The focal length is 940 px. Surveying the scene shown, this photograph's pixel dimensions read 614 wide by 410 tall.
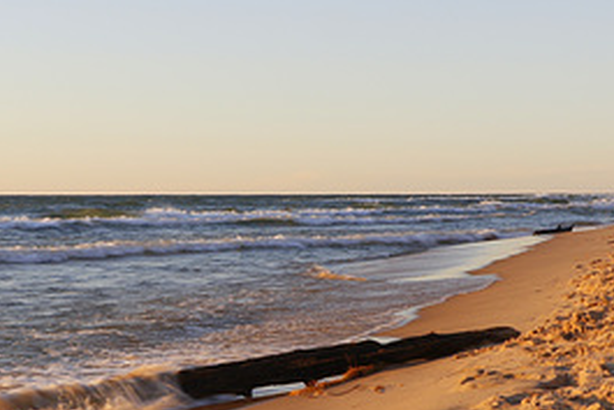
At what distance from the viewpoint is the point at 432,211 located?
59.5 meters

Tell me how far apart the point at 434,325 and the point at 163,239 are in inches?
865

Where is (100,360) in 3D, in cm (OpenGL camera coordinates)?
(-197, -149, -879)

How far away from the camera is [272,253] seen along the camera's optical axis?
26.9m

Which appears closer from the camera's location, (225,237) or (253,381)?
(253,381)

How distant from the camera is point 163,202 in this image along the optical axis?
76081 mm

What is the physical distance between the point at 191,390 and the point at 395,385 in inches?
62.8

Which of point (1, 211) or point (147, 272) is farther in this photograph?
point (1, 211)

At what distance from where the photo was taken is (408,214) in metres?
56.8

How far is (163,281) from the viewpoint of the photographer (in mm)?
17632

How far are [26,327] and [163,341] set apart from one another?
2.05 meters

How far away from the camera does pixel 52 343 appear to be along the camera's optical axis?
386 inches

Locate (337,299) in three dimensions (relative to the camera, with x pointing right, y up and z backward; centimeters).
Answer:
(42, -141, -1409)

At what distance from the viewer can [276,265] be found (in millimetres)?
22092

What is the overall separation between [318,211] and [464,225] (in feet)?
52.2

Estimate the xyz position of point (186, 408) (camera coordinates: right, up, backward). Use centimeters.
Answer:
(-92, -156, -707)

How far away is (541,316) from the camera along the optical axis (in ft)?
32.1

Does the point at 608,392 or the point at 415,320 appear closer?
the point at 608,392

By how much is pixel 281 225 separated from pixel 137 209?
16693 millimetres

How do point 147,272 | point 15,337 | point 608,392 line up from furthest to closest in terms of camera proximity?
point 147,272, point 15,337, point 608,392

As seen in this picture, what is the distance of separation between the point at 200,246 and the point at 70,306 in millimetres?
15289

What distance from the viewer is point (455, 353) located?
8026mm

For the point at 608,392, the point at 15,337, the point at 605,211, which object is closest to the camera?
the point at 608,392
